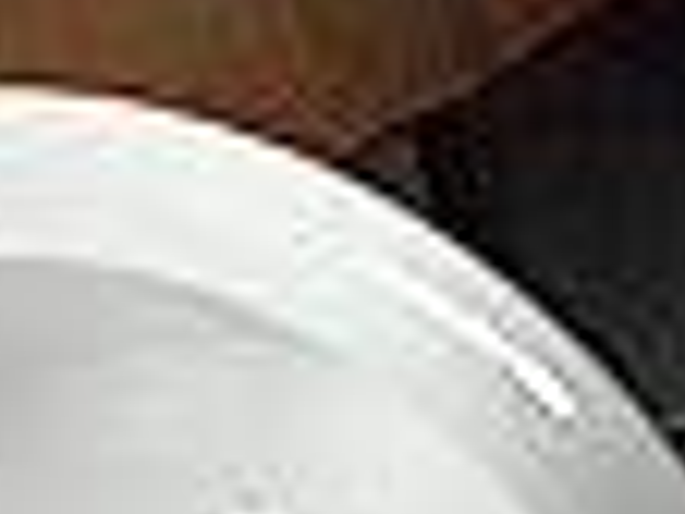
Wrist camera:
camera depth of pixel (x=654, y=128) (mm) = 551
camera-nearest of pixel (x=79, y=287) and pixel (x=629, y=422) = pixel (x=629, y=422)
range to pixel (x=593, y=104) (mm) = 590
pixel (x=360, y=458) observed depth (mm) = 160
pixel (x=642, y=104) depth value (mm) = 561
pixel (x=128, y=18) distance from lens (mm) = 1242
